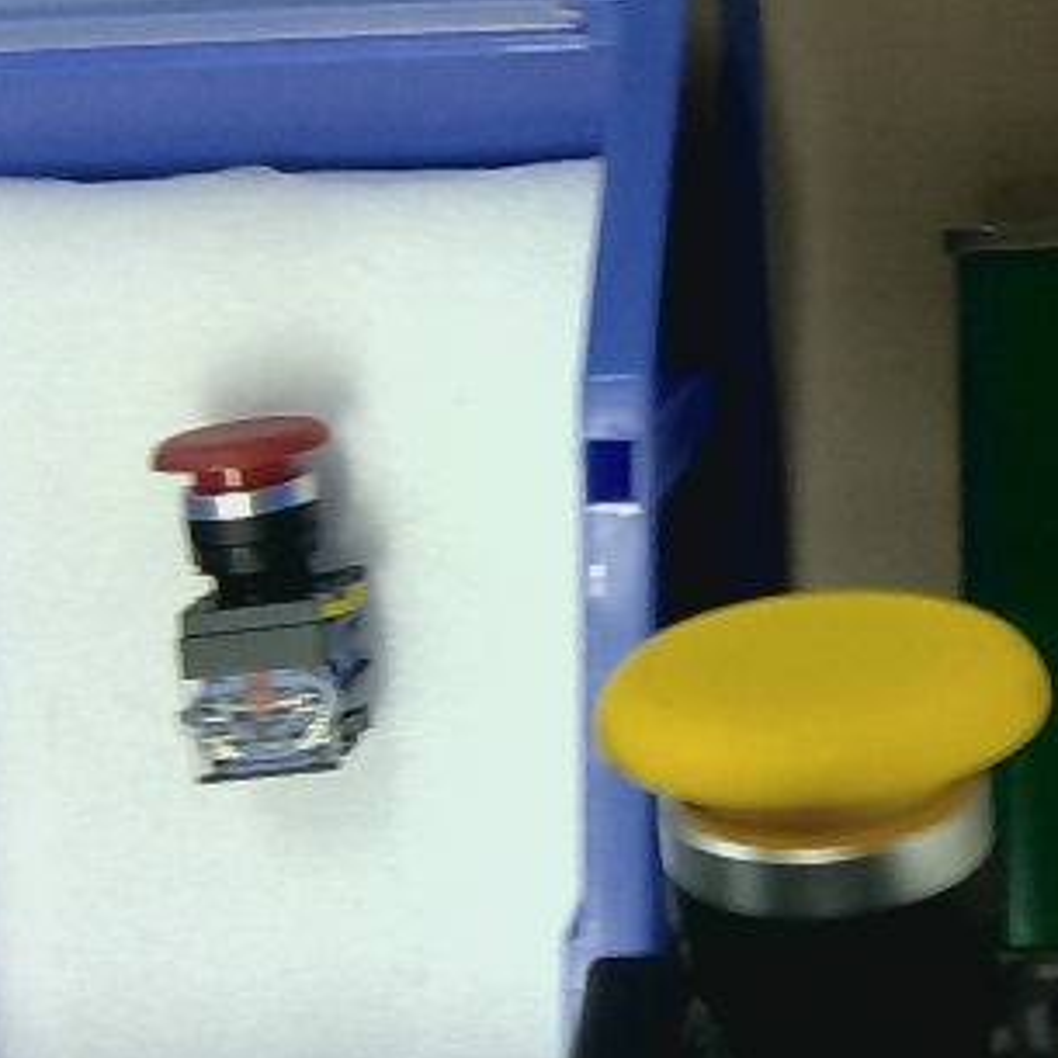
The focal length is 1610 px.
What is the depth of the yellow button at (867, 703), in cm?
14.8
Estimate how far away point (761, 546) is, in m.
0.407
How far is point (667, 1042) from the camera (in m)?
0.141
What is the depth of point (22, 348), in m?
0.377
